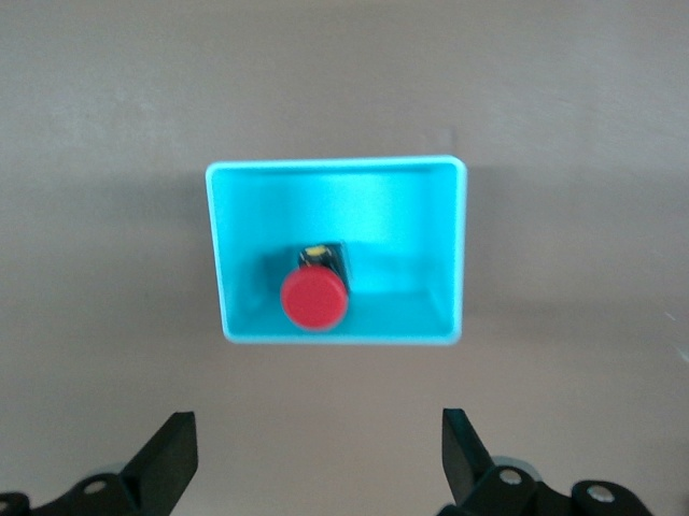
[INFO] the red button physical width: 37mm
